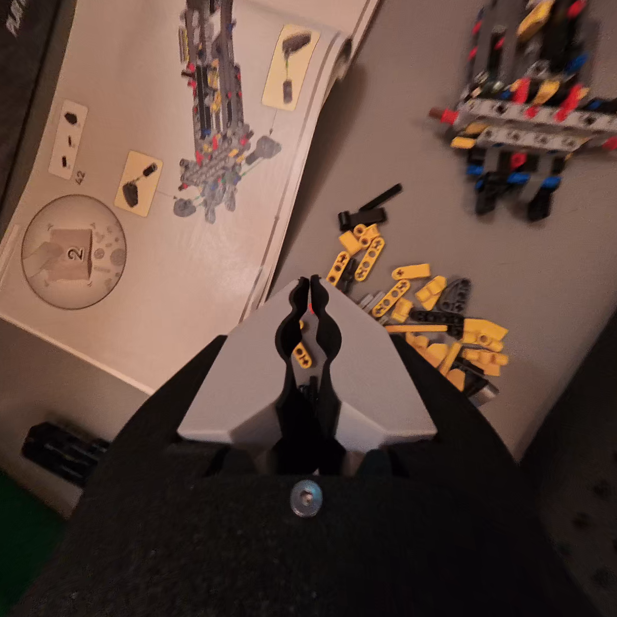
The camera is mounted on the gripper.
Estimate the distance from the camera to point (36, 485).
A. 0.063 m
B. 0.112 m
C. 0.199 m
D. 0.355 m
C.
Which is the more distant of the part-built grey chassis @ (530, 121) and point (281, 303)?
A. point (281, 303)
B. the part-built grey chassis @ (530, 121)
B.
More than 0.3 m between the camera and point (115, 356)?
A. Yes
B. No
B.
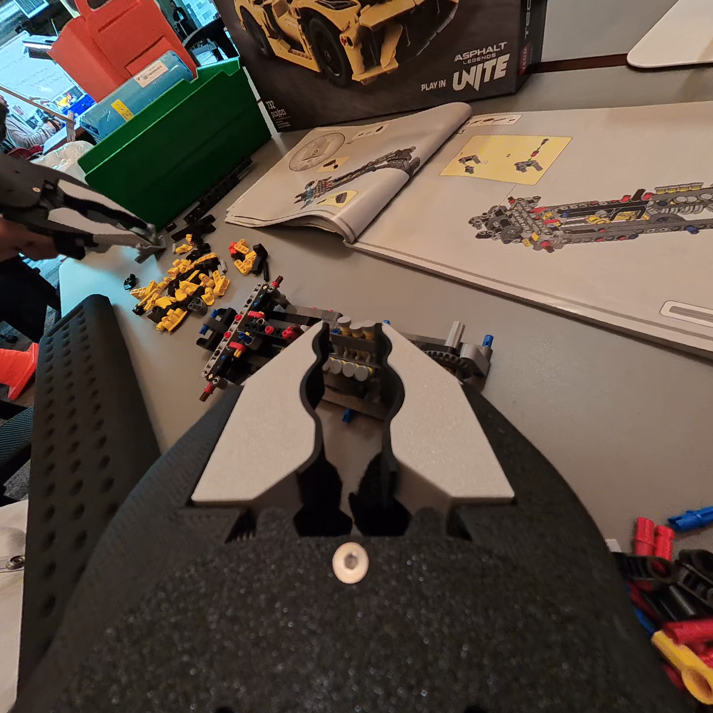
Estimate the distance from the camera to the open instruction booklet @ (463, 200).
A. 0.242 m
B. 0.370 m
A.
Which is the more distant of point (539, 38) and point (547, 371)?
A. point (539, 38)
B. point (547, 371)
A.
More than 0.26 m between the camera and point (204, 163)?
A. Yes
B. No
A.
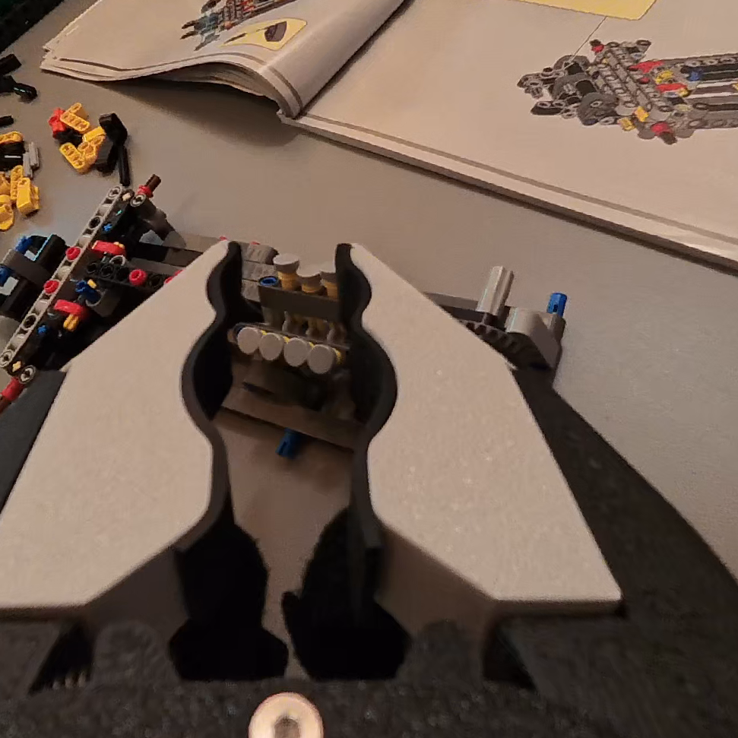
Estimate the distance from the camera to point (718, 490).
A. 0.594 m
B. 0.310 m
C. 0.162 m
C.
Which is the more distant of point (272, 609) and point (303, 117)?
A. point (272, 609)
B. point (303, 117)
B.
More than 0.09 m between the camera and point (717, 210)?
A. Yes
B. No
A.
